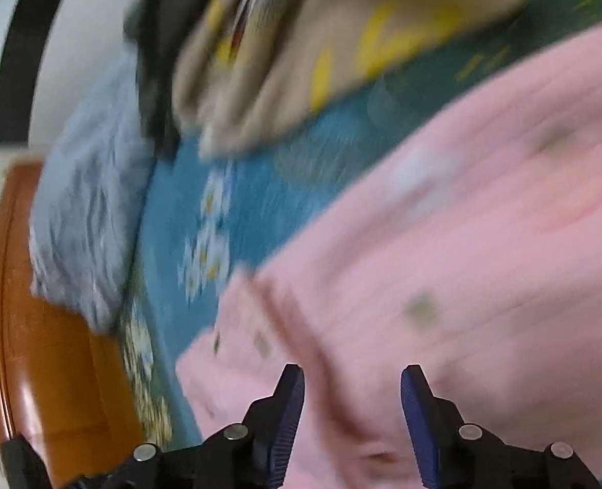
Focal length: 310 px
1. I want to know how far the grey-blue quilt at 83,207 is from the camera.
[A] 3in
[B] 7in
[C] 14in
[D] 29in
D
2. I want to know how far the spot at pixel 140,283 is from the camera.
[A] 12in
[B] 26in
B
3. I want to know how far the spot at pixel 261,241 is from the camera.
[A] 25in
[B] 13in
B
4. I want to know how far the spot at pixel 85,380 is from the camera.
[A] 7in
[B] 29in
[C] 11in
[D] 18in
B
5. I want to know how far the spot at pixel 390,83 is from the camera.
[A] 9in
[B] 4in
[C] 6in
A
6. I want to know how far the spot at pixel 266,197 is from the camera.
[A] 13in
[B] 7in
A
